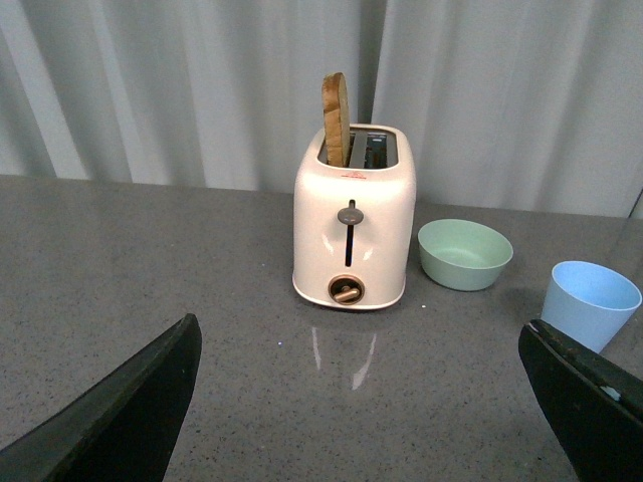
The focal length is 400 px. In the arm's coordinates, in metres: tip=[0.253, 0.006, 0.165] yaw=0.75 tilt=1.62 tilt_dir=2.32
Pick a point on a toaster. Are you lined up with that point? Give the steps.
Toaster: at (352, 231)
Going straight down, the gripper lands: below the picture
Gap right in the picture: about 0.026 m
Gap up in the picture: about 0.270 m
Picture right, in the arm's axes = (cos(yaw), sin(yaw)) = (cos(0.75), sin(0.75)) = (0.732, 0.682)
Picture up, in the arm's axes = (-sin(yaw), cos(yaw)) = (-0.682, 0.732)
Move = gap right * picture right + gap up * picture up = 0.026 * (0.732, 0.682) + 0.270 * (-0.682, 0.732) = (-0.165, 0.215) m
Goal = tip + move = (0.253, 0.006) + (-0.165, 0.215) = (0.088, 0.221) m
Length of the move = sqrt((-0.165)^2 + 0.215^2) = 0.271 m
Lined up (within 0.02 m)? 0.271 >= 0.02, so no
